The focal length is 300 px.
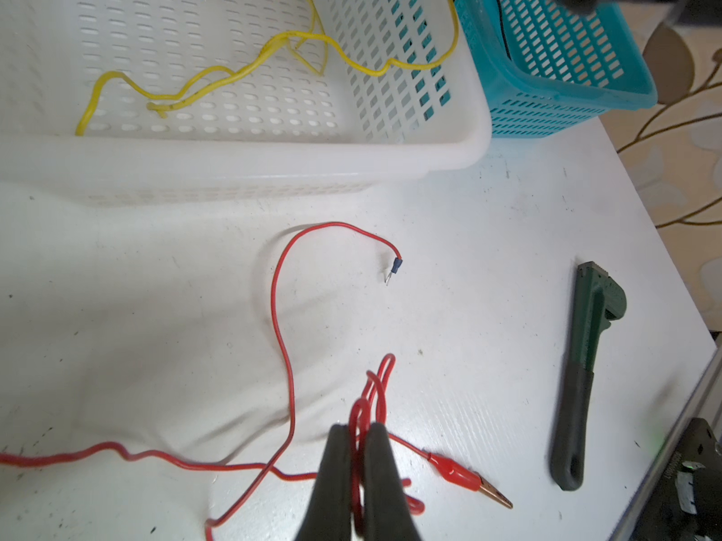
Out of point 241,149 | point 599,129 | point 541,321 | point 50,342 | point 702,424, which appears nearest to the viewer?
point 241,149

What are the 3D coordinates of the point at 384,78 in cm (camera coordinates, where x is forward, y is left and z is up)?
(23.2, -1.8, 13.8)

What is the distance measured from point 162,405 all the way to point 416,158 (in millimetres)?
185

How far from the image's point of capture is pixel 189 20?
0.227 meters

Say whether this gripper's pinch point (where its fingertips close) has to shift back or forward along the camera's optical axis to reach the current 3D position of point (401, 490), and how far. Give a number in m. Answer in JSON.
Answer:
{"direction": "back", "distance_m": 0.026}

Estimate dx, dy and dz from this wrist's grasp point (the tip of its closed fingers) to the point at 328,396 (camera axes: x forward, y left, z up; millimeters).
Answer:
(111, 20, -29)

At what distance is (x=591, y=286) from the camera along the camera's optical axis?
333 mm

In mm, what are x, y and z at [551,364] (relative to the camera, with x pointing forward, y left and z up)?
(303, -190, -88)

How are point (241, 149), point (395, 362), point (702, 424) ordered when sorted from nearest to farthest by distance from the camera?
point (241, 149)
point (395, 362)
point (702, 424)

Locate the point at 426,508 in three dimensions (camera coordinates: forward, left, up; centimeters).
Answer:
(21.4, -4.6, -15.7)

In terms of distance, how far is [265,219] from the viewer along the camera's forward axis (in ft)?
0.715

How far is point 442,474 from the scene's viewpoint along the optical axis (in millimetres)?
224

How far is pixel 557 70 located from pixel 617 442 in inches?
16.06

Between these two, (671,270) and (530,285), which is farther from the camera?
(671,270)

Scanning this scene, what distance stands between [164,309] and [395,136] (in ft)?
0.625

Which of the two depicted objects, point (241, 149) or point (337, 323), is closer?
point (241, 149)

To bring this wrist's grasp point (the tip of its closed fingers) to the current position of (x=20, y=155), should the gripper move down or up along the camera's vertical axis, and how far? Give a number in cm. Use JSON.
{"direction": "up", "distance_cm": 8.1}

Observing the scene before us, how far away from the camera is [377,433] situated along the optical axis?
0.286 feet

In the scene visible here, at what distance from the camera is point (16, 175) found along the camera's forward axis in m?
0.084

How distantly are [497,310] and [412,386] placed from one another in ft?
0.384

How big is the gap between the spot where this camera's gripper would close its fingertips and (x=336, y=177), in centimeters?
9.6

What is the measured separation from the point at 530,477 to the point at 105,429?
0.309 metres

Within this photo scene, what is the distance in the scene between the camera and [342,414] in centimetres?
20.6

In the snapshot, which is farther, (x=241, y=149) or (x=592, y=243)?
(x=592, y=243)

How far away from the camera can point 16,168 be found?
84mm

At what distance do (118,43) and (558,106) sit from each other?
357 mm

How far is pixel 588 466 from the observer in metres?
0.289
